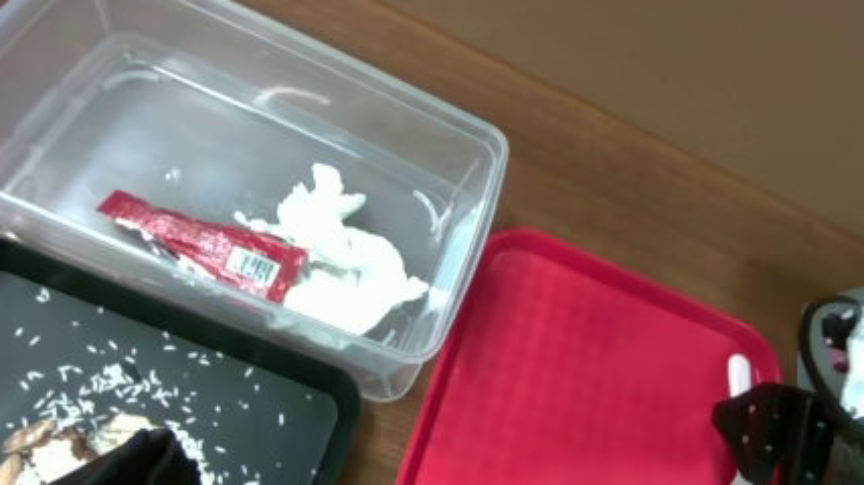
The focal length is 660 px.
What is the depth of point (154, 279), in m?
0.392
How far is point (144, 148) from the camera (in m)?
0.483
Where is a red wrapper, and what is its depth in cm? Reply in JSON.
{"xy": [251, 259], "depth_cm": 44.3}
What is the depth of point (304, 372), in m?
0.448
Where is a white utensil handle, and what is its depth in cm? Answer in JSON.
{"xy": [741, 370], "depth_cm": 57.7}
